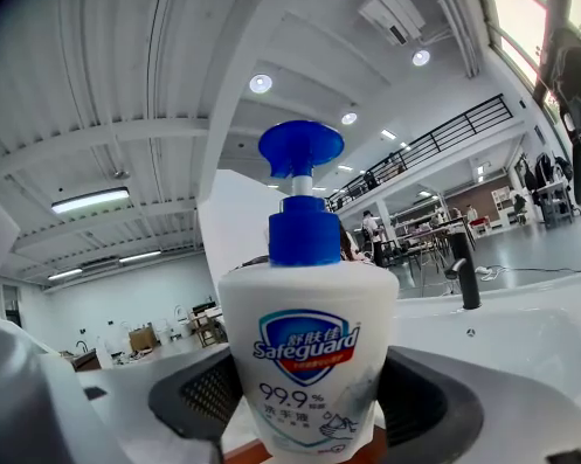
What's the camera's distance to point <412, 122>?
~4.87m
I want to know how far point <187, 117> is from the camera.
~1.74m
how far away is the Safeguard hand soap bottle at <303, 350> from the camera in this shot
~0.04m
